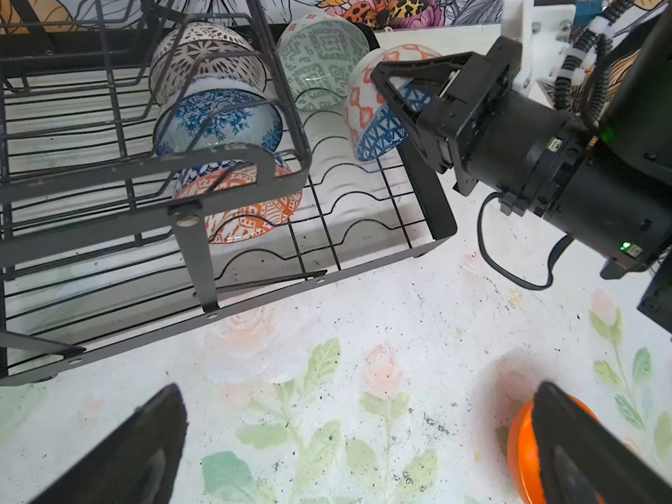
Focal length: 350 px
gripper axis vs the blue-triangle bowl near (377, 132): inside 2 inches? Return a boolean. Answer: true
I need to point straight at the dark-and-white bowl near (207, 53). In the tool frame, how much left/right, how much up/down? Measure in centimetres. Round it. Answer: left 14 centimetres and up 6 centimetres
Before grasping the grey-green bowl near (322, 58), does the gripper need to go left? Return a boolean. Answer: true
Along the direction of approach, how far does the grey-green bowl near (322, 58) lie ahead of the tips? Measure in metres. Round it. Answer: around 0.43 metres
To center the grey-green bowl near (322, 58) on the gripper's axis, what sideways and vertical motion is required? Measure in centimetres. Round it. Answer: left 4 centimetres and up 4 centimetres
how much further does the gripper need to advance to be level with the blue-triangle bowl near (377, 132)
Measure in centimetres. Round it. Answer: around 23 centimetres
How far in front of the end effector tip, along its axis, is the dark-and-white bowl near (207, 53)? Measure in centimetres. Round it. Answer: around 29 centimetres
